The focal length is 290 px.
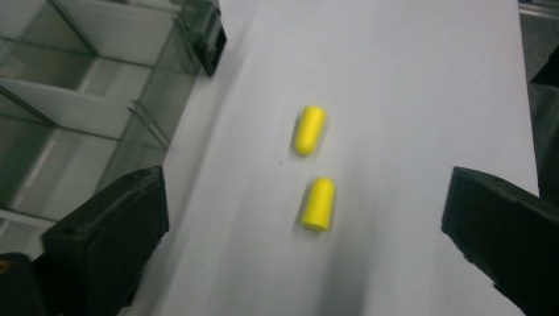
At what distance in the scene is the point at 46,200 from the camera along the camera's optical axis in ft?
0.454

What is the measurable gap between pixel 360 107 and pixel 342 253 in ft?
0.265

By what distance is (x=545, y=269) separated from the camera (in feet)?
0.202

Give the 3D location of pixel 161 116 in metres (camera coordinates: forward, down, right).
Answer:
(0.130, -0.019, -0.054)

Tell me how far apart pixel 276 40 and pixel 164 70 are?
0.270ft

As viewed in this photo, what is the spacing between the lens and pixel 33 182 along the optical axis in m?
0.141

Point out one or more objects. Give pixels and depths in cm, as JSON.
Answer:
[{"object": "white worktop", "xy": [397, 99], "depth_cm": 16.5}]

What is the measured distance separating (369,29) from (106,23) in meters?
0.152

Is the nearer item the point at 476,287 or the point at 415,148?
the point at 476,287

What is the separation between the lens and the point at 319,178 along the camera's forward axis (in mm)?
139

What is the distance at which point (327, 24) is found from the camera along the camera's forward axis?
0.610 ft

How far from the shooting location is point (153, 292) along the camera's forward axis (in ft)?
0.414

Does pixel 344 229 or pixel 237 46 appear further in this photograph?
pixel 237 46

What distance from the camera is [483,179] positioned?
7.7cm

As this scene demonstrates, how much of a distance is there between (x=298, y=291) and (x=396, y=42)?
0.517 feet

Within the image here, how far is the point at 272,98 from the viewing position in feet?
0.538

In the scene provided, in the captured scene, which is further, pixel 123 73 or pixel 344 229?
pixel 123 73

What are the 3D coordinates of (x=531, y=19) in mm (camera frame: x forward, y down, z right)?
(1098, -537, 973)
